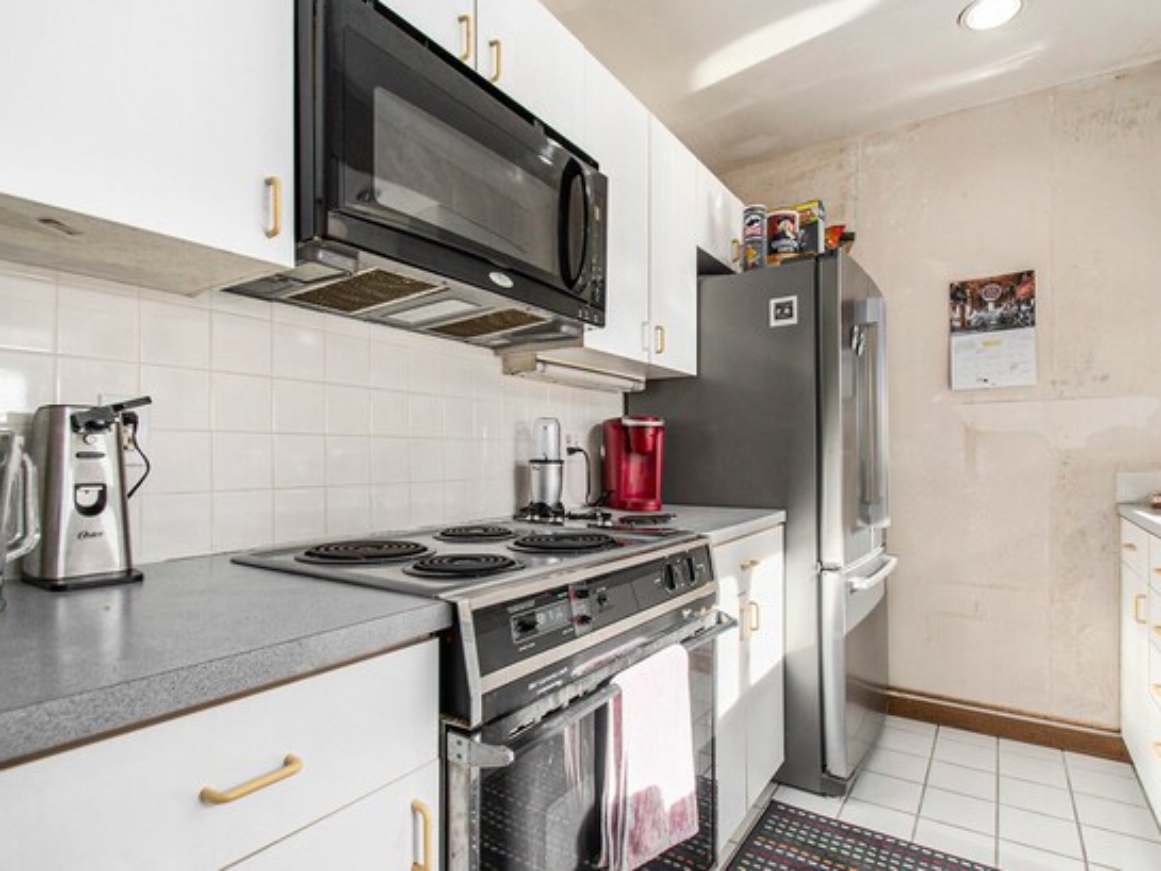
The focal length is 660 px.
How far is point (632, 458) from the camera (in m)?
2.205
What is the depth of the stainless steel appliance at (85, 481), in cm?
100.9
